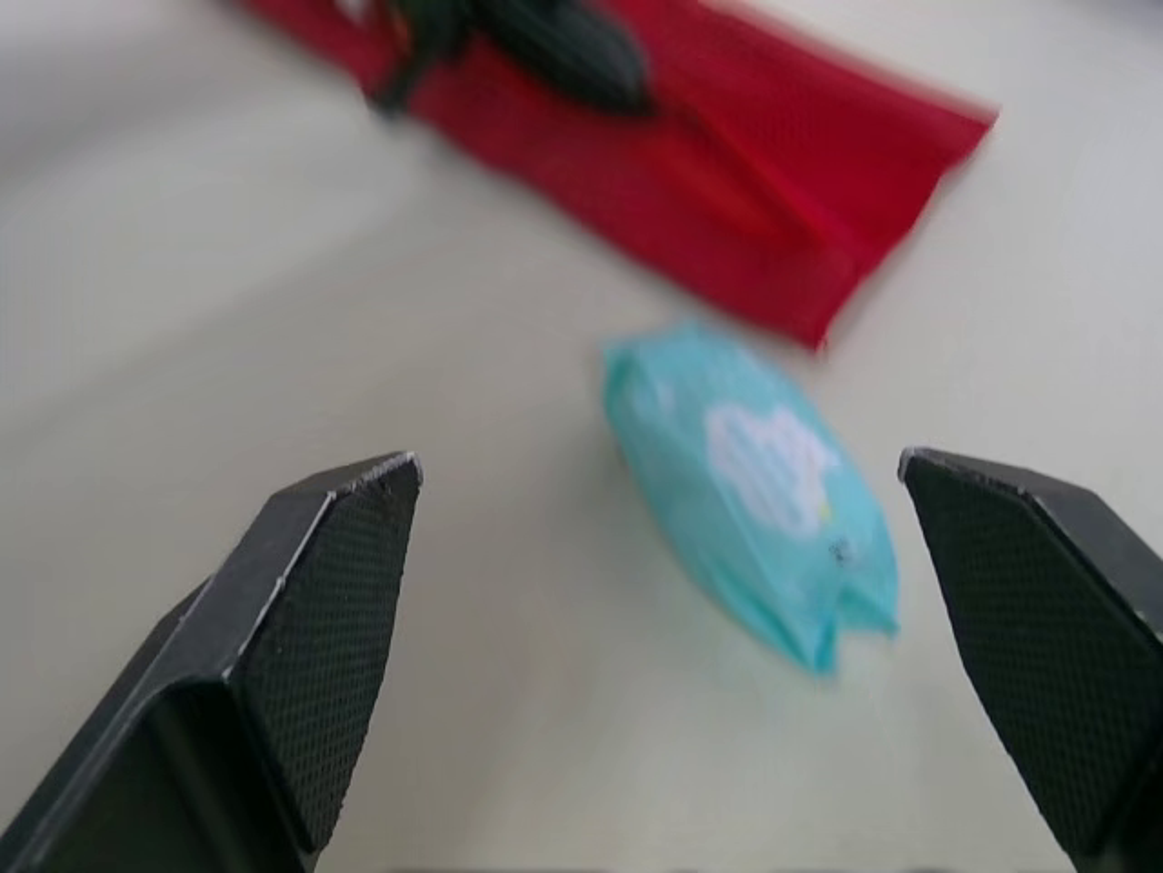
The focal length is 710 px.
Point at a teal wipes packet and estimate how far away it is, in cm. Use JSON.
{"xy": [769, 517], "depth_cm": 16.9}
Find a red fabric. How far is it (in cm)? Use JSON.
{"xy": [785, 164], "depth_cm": 29.6}
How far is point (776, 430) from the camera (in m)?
0.182
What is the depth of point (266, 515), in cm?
7.3
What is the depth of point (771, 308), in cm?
24.3
